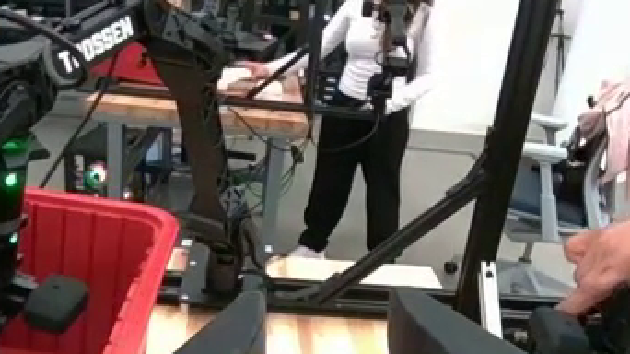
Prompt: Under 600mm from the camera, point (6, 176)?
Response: Yep.

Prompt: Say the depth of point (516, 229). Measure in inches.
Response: Around 101.8in.

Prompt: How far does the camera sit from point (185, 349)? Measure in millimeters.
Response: Around 77mm.

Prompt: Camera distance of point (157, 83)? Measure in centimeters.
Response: Around 230.7cm.

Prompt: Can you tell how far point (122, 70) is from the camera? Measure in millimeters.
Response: Around 2306mm.

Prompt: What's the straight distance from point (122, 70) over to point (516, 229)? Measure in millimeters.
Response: Around 1751mm.

